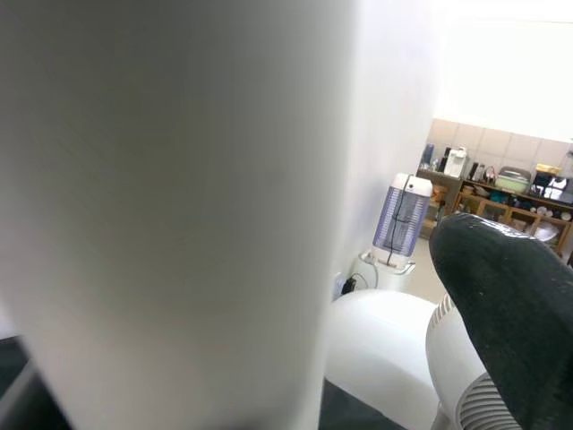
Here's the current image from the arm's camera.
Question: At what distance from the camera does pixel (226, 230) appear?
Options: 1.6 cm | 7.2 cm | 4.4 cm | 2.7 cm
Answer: 7.2 cm

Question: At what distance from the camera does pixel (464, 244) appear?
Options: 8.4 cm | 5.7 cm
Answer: 8.4 cm

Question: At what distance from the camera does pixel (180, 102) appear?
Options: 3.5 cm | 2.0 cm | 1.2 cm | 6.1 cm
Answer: 6.1 cm

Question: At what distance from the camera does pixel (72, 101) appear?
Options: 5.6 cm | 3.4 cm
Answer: 5.6 cm

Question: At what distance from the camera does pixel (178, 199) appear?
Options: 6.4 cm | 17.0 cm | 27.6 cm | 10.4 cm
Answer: 6.4 cm

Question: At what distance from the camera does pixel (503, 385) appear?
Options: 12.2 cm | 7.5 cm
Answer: 7.5 cm

